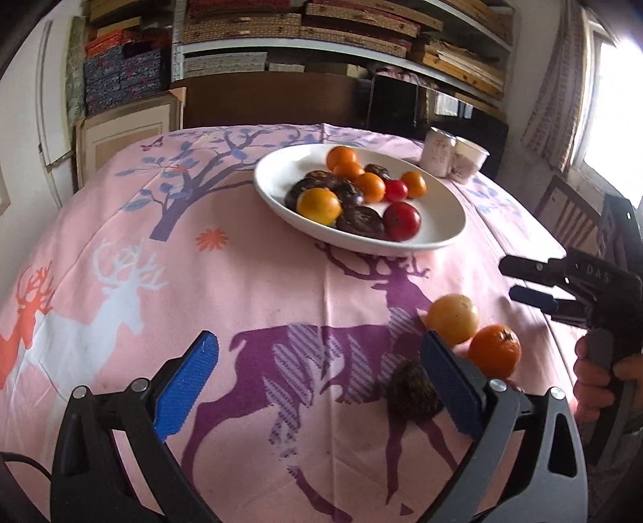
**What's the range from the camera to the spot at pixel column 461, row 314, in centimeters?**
approximately 15.2 cm

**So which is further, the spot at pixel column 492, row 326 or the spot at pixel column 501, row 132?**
the spot at pixel column 501, row 132

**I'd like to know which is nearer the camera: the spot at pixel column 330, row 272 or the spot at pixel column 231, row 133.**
the spot at pixel column 330, row 272

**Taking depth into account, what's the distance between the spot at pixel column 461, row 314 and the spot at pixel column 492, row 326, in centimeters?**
approximately 2.9 cm

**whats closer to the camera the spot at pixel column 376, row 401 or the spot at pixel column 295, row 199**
the spot at pixel column 376, row 401

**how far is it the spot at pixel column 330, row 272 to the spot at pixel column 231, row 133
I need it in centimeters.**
approximately 42.4 cm

